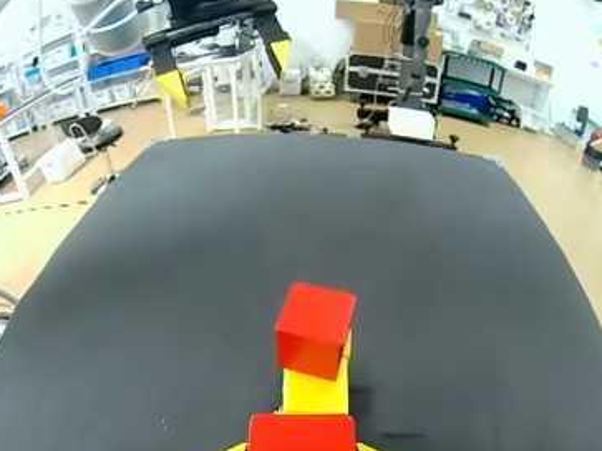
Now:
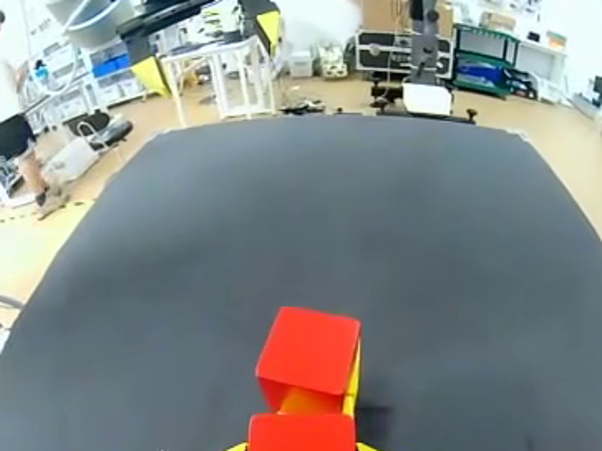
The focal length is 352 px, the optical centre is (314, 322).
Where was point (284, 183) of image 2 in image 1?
[277, 195]
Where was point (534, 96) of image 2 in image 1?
[517, 124]
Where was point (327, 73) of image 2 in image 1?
[315, 93]
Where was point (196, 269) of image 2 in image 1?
[195, 267]
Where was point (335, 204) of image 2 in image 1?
[324, 217]
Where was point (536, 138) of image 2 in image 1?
[513, 165]
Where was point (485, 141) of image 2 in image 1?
[464, 166]
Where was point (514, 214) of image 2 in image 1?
[488, 233]
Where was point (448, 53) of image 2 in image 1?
[435, 79]
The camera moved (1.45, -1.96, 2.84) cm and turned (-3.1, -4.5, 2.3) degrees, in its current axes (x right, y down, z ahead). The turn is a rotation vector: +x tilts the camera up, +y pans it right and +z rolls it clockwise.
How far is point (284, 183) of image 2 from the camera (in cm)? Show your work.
Same point in image 1: (277, 195)
Lens distortion: too large to triangulate
Depth ≈ 38.9 cm
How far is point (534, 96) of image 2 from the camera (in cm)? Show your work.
Same point in image 1: (517, 124)
Lens distortion: too large to triangulate
Depth ≈ 279.0 cm
